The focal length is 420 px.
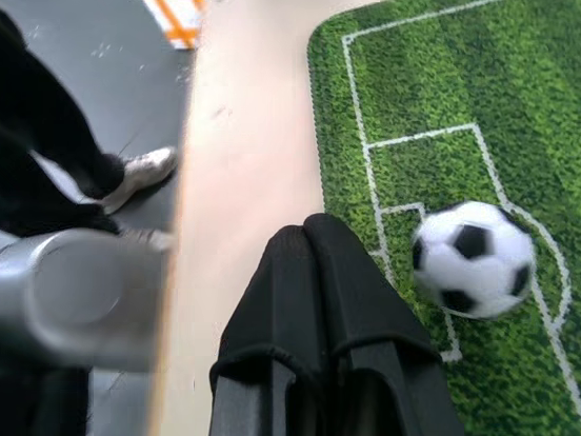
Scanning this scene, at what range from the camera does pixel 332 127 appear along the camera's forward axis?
0.411 feet

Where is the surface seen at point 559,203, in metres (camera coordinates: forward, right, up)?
(0.099, 0.065, 0.003)

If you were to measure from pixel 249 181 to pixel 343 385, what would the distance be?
76 millimetres

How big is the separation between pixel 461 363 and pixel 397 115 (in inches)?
2.74

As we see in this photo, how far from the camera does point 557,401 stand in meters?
0.082

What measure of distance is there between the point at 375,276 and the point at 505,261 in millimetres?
30

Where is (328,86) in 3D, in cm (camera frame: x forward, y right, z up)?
(13.3, 1.2, 4.3)

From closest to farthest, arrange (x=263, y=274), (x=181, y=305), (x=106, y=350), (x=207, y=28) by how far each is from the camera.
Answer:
(x=263, y=274)
(x=181, y=305)
(x=207, y=28)
(x=106, y=350)

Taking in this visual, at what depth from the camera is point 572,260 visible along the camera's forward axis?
0.093 m

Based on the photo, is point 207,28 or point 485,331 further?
point 207,28

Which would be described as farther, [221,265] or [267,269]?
[221,265]

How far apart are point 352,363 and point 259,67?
118 mm

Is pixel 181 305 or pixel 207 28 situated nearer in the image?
pixel 181 305

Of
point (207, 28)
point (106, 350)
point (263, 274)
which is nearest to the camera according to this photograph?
point (263, 274)

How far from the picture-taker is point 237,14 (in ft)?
0.556

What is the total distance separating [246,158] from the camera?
13.0 centimetres

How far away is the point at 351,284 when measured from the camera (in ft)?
0.222

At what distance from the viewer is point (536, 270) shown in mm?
94

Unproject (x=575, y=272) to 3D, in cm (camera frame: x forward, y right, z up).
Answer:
(9.1, 6.3, -1.2)

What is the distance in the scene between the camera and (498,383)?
86 millimetres

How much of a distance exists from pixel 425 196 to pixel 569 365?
48mm

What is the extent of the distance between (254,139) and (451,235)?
0.071 m

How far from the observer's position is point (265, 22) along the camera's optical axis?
0.529 feet
